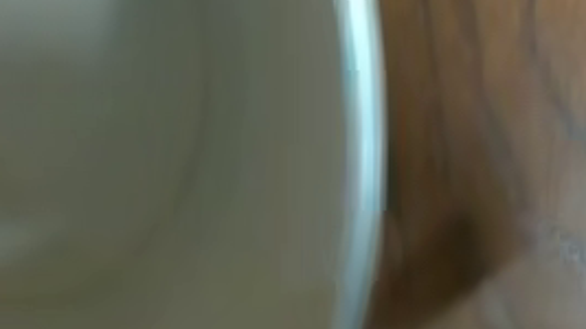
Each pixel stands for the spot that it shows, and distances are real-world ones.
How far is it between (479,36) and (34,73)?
79 millimetres

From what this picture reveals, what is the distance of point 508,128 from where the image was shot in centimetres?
12.0

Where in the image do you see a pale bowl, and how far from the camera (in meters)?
(34, 75), 0.134 meters

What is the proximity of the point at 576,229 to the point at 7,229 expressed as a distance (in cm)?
10.4

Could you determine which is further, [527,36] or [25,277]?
[25,277]

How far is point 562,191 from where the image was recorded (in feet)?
0.40

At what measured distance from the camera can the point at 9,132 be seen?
0.449ft

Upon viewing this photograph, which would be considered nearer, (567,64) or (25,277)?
(567,64)

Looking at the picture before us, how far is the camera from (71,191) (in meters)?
0.14

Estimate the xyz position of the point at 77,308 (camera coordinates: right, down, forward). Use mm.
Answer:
(-39, 27, 140)

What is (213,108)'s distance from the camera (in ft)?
0.42

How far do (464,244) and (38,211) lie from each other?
0.255ft

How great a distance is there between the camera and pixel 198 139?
129mm

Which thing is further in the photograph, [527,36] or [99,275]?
[99,275]

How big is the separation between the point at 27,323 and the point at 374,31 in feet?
0.28

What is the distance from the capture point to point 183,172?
0.13m

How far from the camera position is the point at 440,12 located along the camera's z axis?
119mm

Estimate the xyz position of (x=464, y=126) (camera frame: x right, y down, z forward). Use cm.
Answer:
(3.0, -0.7, 12.2)
